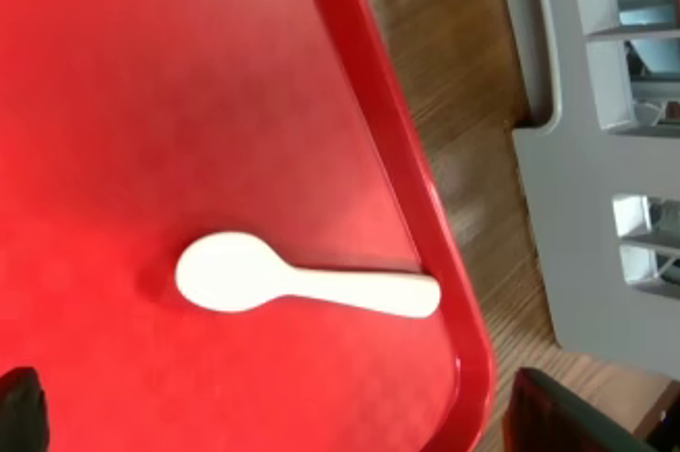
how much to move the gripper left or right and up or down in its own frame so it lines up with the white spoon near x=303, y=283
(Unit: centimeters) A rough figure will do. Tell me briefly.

You'd move 1 centimeter right and 11 centimeters down.

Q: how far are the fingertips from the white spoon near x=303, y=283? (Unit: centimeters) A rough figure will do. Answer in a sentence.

The white spoon near x=303, y=283 sits 21 centimeters from the gripper's fingertips.

